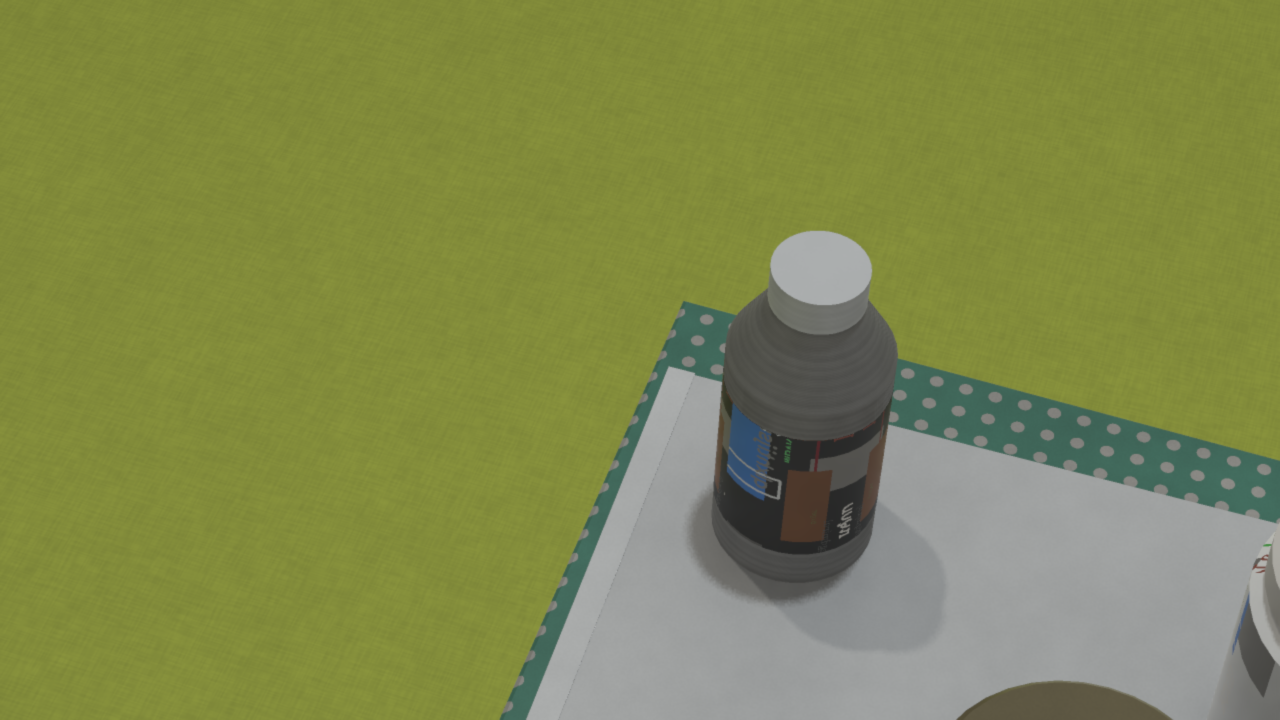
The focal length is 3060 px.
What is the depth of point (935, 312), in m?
2.338
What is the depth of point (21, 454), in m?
2.217
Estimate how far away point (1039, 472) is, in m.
1.010
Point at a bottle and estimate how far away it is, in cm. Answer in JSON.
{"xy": [804, 415], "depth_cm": 91.5}
